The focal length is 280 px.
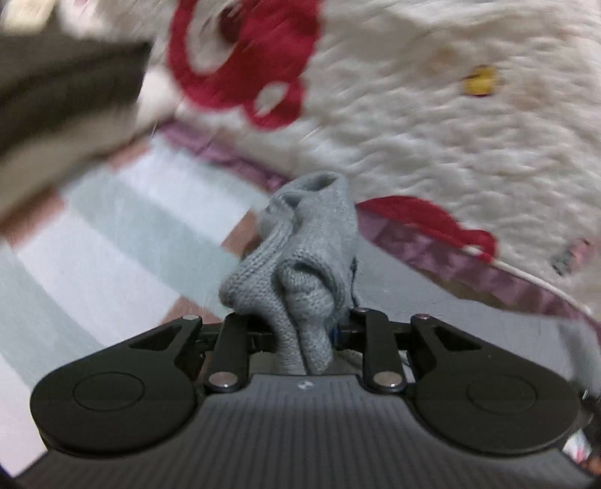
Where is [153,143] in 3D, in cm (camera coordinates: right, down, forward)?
(-17.7, -10.9, 28.6)

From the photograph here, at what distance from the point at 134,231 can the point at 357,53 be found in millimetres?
268

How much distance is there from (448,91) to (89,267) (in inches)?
14.13

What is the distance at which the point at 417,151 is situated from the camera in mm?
277

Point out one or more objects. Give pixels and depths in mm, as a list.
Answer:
- fuzzy white blanket (432, 143): 267 mm
- floor (124, 233): 200 mm

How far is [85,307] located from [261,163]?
0.823ft

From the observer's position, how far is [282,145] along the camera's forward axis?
1.025 ft

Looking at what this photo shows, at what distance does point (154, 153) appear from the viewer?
278 millimetres

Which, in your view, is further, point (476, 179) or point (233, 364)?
point (476, 179)

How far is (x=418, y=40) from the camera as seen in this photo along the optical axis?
0.697 feet

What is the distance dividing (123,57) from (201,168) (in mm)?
157

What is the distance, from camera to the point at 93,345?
0.134 metres

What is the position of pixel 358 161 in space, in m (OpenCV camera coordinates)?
(0.061, -0.083, 0.301)

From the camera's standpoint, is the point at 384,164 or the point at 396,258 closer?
the point at 384,164

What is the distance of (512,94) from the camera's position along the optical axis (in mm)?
208

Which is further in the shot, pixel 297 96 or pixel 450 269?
pixel 450 269

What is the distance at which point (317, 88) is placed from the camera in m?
0.269

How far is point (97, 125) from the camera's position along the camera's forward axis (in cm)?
19.8
